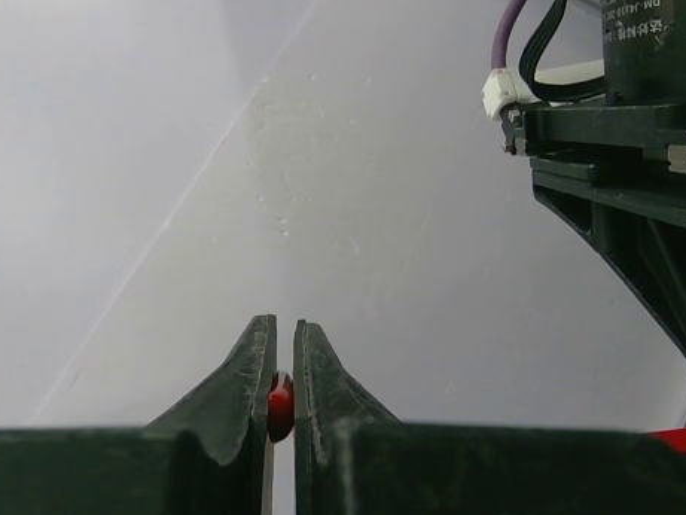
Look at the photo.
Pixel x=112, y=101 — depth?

It's roughly 68.0 cm from the lens.

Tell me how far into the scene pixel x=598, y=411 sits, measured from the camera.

Maybe 63.8 cm.

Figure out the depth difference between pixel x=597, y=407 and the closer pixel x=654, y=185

Estimated 47.6 cm.

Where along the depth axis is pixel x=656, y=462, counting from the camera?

About 3.5 cm.

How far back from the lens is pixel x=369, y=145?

Depth: 69.1 cm.

